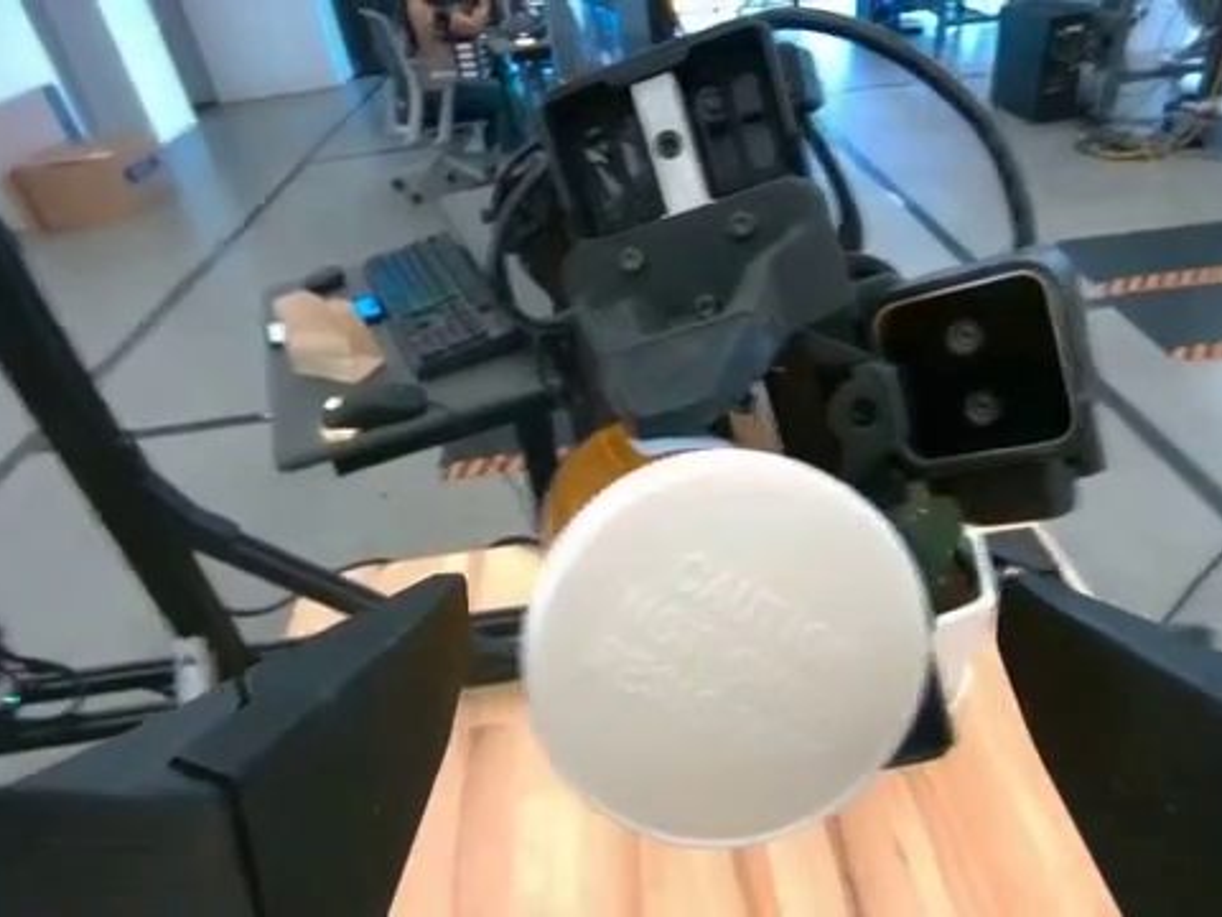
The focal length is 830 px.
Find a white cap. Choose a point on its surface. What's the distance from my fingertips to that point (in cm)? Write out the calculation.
Where the fingertips would meet: at (743, 604), depth ≈ 10.9 cm
White cap: at (726, 645), depth ≈ 9.1 cm
Ahead = object depth - fingertip depth = 9.1 - 10.9 = -1.8 cm
Right of the fingertips ≈ -0.4 cm
Down from the fingertips ≈ 0.2 cm
Straight-line distance = √(ahead² + right² + down²) = √((-1.8)² + (-0.4)² + 0.2²) = 1.9 cm
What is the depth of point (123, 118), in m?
4.738
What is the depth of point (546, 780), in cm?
65.8
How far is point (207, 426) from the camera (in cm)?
289.7
